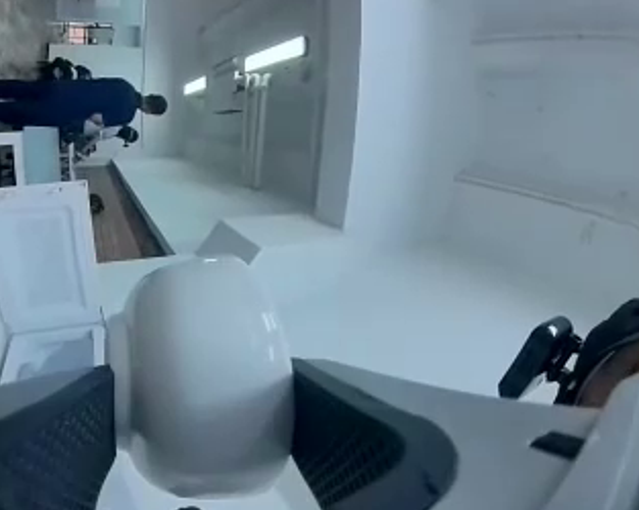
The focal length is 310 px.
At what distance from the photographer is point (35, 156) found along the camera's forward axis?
3.077ft

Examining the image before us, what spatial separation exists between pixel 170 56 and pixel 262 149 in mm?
2869

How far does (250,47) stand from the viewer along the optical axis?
130.47 inches

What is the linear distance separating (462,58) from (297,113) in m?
1.622

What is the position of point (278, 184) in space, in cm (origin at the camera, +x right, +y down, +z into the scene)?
(-41.7, -75.6, 327.4)

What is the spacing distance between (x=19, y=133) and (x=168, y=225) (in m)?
1.105

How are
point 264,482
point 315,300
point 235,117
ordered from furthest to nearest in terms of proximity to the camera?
1. point 235,117
2. point 315,300
3. point 264,482

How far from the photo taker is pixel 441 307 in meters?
1.316

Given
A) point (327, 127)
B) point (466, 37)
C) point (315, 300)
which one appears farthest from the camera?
point (466, 37)

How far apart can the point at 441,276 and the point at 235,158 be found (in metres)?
3.024

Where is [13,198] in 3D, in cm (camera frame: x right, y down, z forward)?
(-59.6, -9.6, 40.4)

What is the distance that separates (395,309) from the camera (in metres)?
1.248

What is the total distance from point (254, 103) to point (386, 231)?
7.230 ft

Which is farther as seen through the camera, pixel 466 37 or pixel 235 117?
pixel 235 117

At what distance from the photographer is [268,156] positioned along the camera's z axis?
131.26 inches

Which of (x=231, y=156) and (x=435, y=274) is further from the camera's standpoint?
(x=231, y=156)

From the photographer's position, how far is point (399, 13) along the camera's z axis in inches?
52.14

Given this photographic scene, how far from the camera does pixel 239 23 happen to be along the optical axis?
3.360 m

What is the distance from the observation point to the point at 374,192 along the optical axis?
1.573 meters

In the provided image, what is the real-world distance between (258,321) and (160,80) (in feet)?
18.453

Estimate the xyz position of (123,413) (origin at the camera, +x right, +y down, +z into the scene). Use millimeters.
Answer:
(-55, 52, 78)

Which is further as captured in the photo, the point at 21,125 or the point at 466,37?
the point at 466,37

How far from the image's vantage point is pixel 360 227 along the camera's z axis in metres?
1.590
